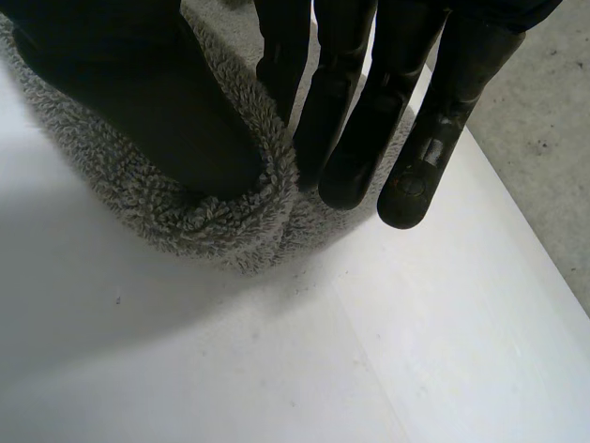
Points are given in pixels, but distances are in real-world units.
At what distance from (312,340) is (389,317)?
2.48 inches

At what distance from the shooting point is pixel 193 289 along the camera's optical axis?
13.2 centimetres

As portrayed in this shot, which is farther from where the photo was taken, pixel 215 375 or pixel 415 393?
pixel 415 393

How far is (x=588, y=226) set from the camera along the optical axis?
0.553 meters

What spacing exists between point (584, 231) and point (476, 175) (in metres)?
0.204

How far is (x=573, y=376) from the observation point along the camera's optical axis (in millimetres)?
372

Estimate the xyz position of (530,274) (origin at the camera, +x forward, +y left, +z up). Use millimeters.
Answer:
(450, -286, -64)

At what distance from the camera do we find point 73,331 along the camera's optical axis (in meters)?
0.103

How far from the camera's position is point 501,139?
0.608 m

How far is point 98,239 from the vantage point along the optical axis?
0.119 meters

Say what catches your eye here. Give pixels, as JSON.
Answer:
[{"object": "towel", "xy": [209, 222]}]

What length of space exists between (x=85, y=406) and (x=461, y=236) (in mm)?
321

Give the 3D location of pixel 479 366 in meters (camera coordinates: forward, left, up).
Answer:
(0.243, -0.121, -0.095)

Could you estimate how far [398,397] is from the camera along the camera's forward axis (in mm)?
177

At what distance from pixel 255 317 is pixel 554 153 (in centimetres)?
60.7

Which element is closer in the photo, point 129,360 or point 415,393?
point 129,360

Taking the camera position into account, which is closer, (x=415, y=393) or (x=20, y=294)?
(x=20, y=294)

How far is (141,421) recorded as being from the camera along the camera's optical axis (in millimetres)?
103
